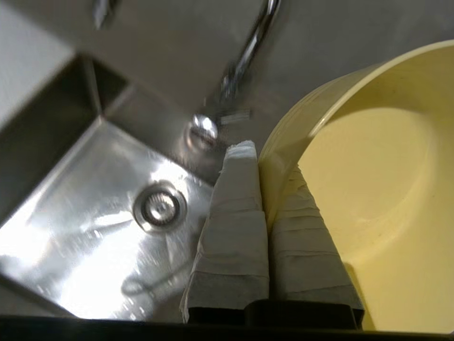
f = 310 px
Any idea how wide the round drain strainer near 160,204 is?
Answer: 4.6 inches
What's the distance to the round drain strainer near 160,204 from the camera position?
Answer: 27.7 inches
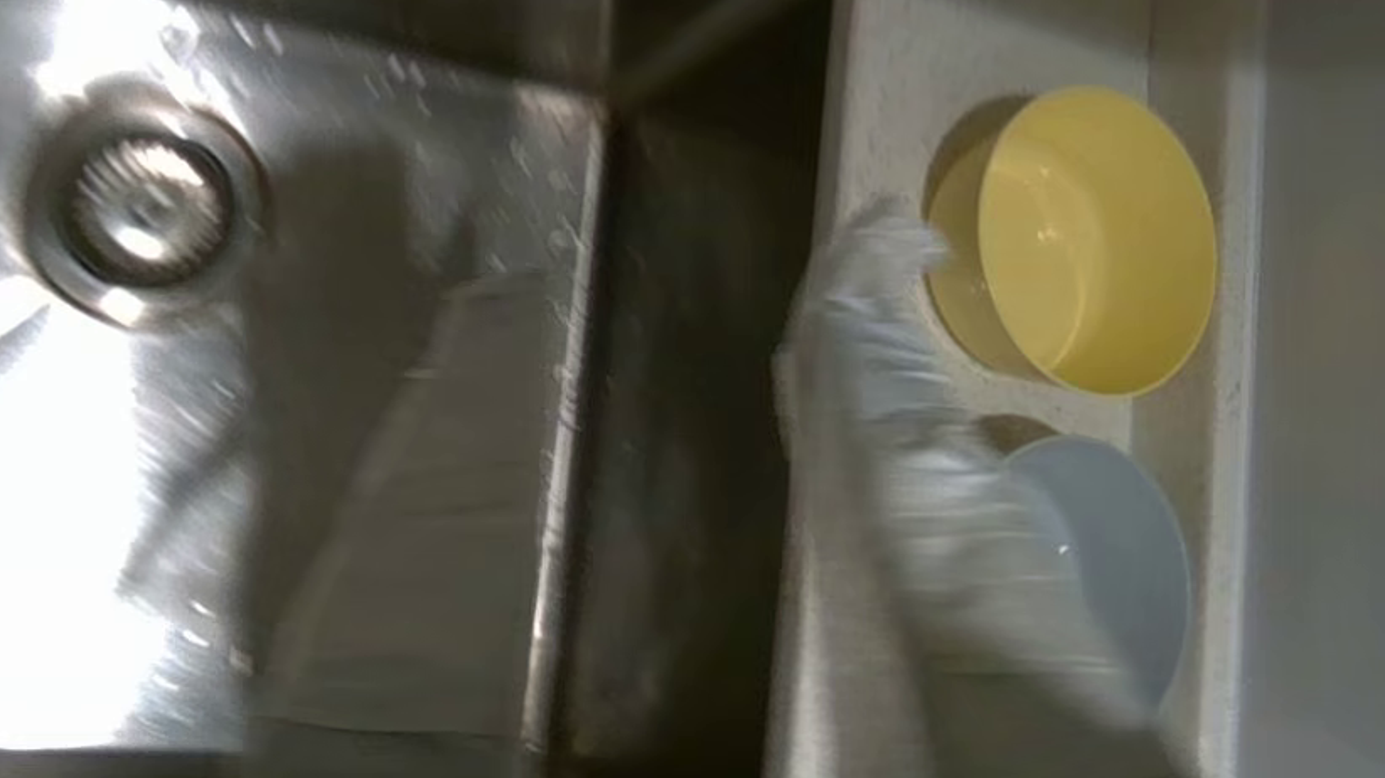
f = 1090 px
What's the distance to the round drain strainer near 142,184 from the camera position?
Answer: 21.9 inches
